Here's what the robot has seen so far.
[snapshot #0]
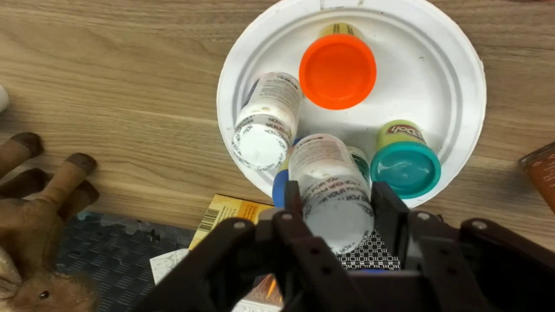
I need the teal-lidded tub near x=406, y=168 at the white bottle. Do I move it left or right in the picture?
left
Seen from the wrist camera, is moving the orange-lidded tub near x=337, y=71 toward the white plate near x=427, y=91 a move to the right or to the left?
right
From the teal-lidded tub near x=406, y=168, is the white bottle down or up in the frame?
up
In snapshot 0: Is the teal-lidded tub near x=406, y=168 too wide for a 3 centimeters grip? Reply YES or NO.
YES
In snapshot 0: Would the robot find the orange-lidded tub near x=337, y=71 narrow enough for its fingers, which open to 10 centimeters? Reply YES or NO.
YES
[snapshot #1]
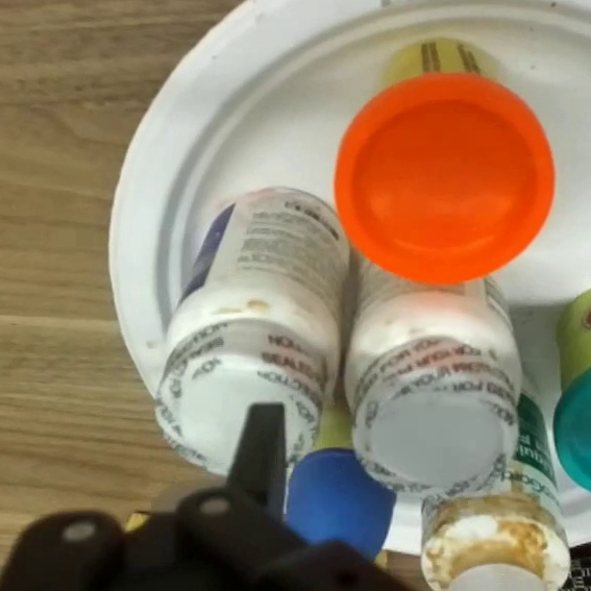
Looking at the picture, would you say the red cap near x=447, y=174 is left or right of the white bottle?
right
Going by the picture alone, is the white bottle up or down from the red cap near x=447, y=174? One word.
down
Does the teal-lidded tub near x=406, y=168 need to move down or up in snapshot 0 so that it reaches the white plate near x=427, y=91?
up
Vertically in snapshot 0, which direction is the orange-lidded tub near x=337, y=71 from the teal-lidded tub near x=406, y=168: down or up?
up
